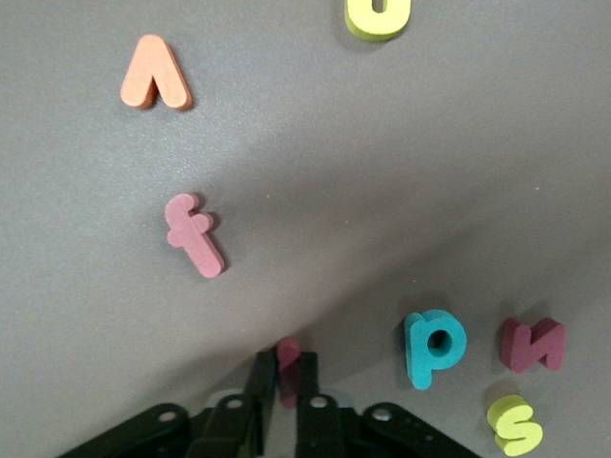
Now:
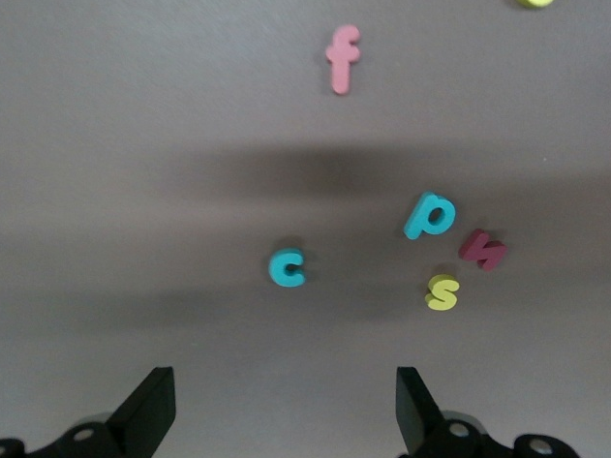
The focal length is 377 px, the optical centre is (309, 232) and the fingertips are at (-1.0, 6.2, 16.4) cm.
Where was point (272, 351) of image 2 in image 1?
out of view
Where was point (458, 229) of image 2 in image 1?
[480, 335]
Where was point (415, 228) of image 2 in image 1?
[421, 371]
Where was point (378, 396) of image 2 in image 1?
out of view
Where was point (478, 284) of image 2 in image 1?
[558, 386]
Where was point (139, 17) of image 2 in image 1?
out of view
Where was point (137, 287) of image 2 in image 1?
out of view
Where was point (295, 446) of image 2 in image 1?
out of view
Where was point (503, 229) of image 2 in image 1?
[540, 301]
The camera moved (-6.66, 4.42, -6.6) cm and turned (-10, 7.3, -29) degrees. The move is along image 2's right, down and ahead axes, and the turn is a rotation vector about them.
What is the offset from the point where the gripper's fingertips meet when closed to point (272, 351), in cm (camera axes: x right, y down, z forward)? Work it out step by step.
Match in image 1: out of view, so can't triangulate
Estimated depth: about 27.1 cm
Right of the camera = (x - centre x) * depth / focal length = (272 - 309) * 27.1 / 377 = -2.7 cm
Down from the camera = (y - centre y) * depth / focal length = (351 - 232) * 27.1 / 377 = 8.6 cm
Offset = (right, down, depth) - fingertips = (-2.7, 8.6, 27.1) - (-1.0, 6.2, 16.4) = (-1.7, 2.4, 10.7) cm
If I closed now, would that point be between the fingertips? no
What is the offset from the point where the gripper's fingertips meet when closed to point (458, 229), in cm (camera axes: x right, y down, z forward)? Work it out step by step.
Match in image 1: (480, 335)
Lens distortion: small
With the camera's turn undone = (480, 335) rotated by (10, -7.3, 29) degrees = (372, 319)
Disparity in y = 319 - 229 = 90 px
Pixels from centre = 319 - 232 = 87 px
Depth = (focal length * move down - pixels from centre * move ahead) / disparity = (377 * 4.42 - 87 * (-6.6)) / 90 = (1666.34 - (-574.2)) / 90 = 2240.54 / 90 = 24.9 cm
Right of the camera = (x - centre x) * depth / focal length = (458 - 309) * 24.9 / 377 = 9.8 cm
Down from the camera = (y - centre y) * depth / focal length = (229 - 232) * 24.9 / 377 = -0.2 cm
Offset = (right, down, depth) - fingertips = (9.8, -0.2, 24.9) - (-1.0, 6.2, 16.4) = (10.8, -6.4, 8.5) cm
If I closed now, would that point be between the fingertips? no
